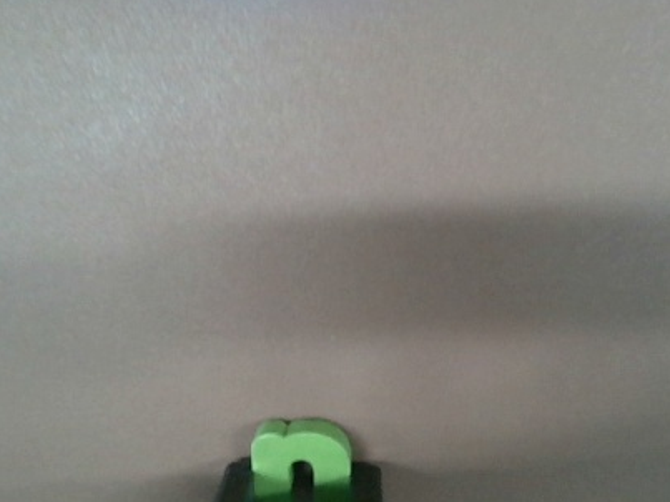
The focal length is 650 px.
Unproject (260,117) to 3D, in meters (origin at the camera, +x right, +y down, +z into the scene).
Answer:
(-0.017, -0.031, 0.151)

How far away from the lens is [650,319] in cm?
15.1

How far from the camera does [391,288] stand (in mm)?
153

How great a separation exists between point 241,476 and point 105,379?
42 mm

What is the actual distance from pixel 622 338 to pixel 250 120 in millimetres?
102

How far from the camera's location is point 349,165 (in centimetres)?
15.1

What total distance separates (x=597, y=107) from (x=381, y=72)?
0.164 feet

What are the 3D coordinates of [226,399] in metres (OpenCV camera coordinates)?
(-0.027, 0.037, 0.159)

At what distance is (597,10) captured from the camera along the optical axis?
144 mm

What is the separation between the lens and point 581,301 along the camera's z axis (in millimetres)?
151

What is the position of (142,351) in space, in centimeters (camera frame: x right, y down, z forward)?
(-4.8, 2.5, 15.9)

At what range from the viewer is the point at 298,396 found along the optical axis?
0.517 ft

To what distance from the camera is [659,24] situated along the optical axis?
0.471 ft

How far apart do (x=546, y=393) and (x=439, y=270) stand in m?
0.040

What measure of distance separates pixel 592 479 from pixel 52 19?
17.0 centimetres

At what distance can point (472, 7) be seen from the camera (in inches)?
5.73

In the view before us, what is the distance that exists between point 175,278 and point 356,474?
0.064 metres

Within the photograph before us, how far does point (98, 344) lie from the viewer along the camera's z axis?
0.522 ft
